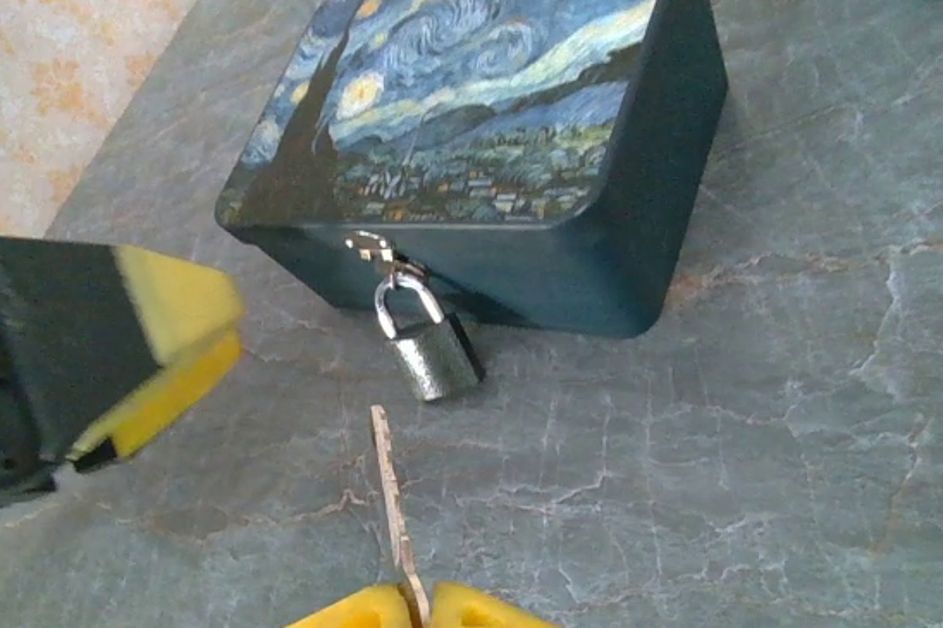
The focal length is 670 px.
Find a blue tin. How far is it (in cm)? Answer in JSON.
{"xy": [472, 100], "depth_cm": 22.2}
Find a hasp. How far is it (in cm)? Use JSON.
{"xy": [367, 245], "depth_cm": 23.8}
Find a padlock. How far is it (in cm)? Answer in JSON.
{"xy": [431, 350], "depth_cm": 25.4}
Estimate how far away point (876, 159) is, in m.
0.220
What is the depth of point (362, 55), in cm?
27.1
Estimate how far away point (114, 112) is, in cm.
67.1
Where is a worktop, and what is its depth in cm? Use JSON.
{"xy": [761, 477], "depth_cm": 19.8}
